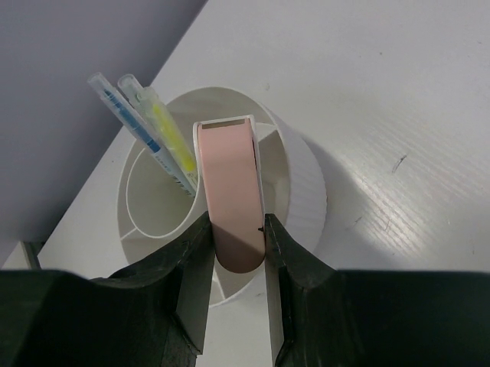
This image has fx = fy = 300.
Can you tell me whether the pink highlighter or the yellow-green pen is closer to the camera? The pink highlighter is closer.
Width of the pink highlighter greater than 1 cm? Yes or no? yes
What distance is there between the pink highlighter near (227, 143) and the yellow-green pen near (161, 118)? 5.9 cm
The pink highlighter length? I'd say 6.7 cm.
